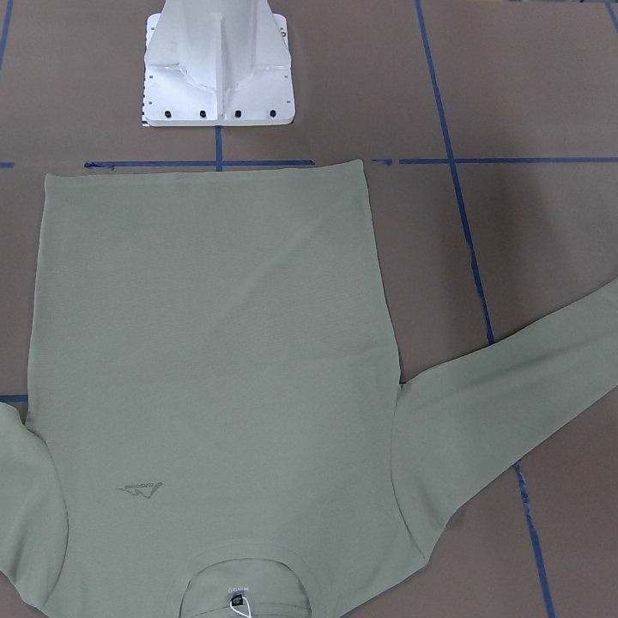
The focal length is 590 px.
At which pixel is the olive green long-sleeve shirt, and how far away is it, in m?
(210, 419), 0.813 m
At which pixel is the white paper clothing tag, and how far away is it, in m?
(239, 604), 0.718 m
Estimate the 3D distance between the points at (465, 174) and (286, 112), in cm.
32.8
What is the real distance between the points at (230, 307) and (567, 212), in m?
0.593
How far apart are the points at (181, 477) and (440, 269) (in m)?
0.506
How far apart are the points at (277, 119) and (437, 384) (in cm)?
52.3
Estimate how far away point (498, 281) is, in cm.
93.0
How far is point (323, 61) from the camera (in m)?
1.117
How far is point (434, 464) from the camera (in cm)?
80.3
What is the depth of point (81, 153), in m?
1.000
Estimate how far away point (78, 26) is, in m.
1.118
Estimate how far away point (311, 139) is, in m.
1.028
